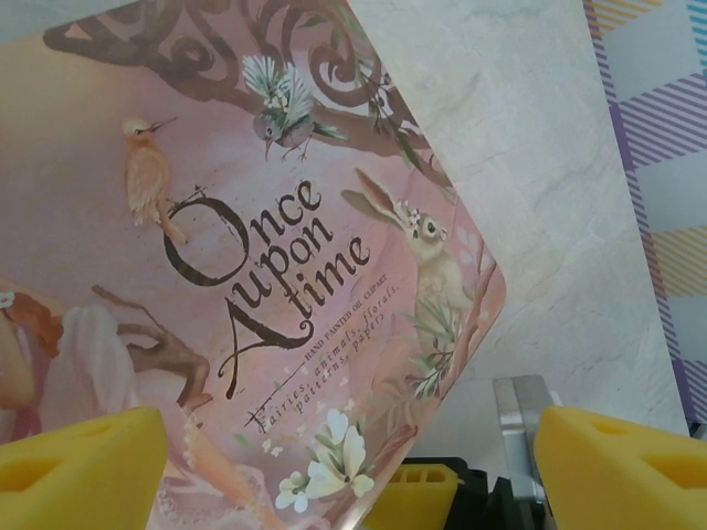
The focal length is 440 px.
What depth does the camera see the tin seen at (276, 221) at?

0.147 m

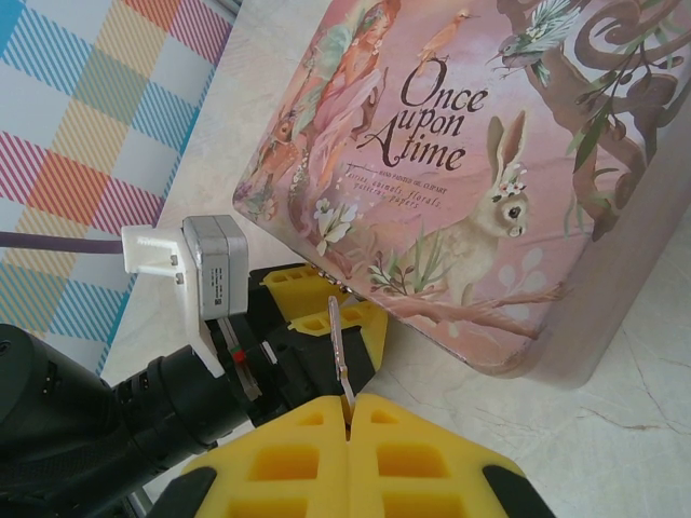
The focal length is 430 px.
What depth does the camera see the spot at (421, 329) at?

0.171 m

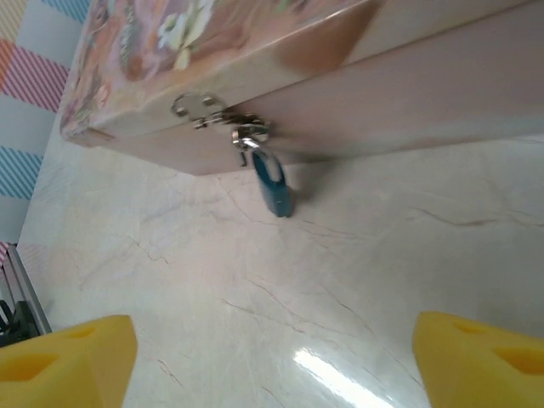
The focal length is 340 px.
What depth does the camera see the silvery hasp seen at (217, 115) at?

0.119 m

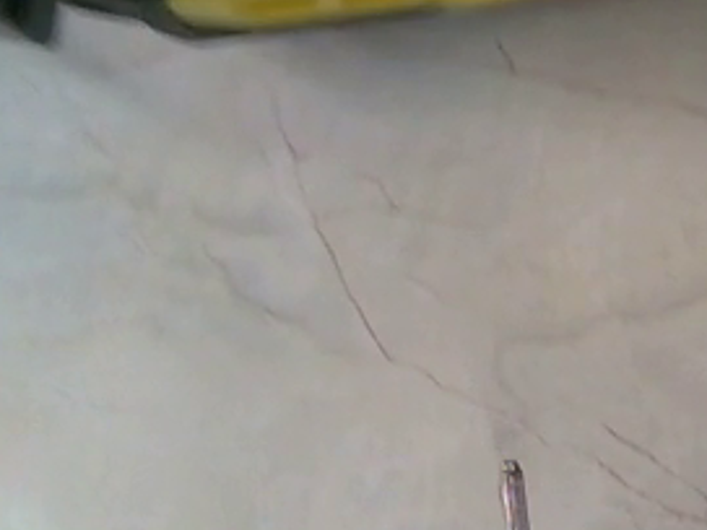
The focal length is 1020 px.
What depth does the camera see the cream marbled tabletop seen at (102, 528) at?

0.165 m

